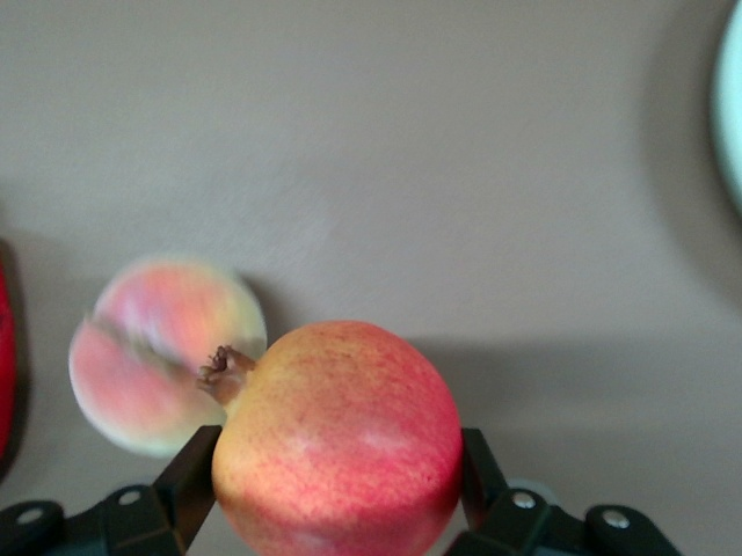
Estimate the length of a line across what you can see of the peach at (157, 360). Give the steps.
Real span ~ 7.7 cm
Opposite edges: (111, 440), (213, 265)
Apparent span = sqrt((213 - 111)**2 + (440 - 265)**2) = 203 px
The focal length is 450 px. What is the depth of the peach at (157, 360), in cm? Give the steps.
Distance from the camera = focal length * real span / apparent span = 450 * 7.7 / 203 = 17.1 cm
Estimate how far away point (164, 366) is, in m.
0.17
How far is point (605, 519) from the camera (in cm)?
9.8
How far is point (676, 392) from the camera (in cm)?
22.5
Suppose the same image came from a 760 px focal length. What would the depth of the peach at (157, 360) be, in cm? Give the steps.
Distance from the camera = focal length * real span / apparent span = 760 * 7.7 / 203 = 28.8 cm
